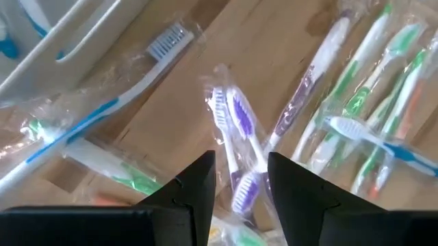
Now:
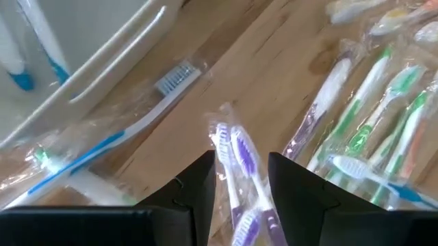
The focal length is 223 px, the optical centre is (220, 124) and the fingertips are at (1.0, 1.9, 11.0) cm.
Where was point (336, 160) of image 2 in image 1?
[333, 122]
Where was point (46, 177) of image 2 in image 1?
[43, 146]
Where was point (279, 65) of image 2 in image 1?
[275, 27]
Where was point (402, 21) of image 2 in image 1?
out of view
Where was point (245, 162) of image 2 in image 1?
[242, 124]
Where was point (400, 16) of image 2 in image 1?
out of view
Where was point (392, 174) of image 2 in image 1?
[388, 134]
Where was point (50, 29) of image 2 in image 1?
out of view
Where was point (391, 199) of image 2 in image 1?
[386, 159]
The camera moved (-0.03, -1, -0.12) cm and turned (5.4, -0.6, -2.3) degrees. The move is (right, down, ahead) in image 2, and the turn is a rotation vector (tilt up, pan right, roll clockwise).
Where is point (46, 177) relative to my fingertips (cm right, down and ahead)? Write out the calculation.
In image 1: (43, 146)
Lens distortion: small
Without the rotation = (43, 146) rotated by (-5.4, 0.6, 2.3) degrees = (43, 160)
Shift in y = 160 - 177 = -17 px
Pixels from centre = 160 - 124 = 36 px
Depth = (focal length * move down - pixels from centre * move ahead) / shift = (223 * (-1) - 36 * (-0.12)) / (-17) = (-223 - (-4.32)) / (-17) = -218.68 / (-17) = 12.9 cm
Right of the camera = (x - centre x) * depth / focal length = (46 - 220) * 12.9 / 223 = -10.1 cm
Down from the camera = (y - centre y) * depth / focal length = (177 - 124) * 12.9 / 223 = 3.1 cm
From the fingertips = (right, down, depth) - fingertips = (-10.1, 3.1, 12.9) - (1.0, 1.9, 11.0) = (-11.1, 1.2, 1.9) cm
Between the fingers? no
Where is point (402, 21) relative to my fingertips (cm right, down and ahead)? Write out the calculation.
In image 1: out of view, so can't triangulate
Estimated depth: about 19.4 cm
Right of the camera: about 16.1 cm
Down from the camera: about -9.2 cm
From the fingertips = (right, down, depth) - fingertips = (16.1, -9.2, 19.4) - (1.0, 1.9, 11.0) = (15.1, -11.1, 8.4) cm
Between the fingers? no
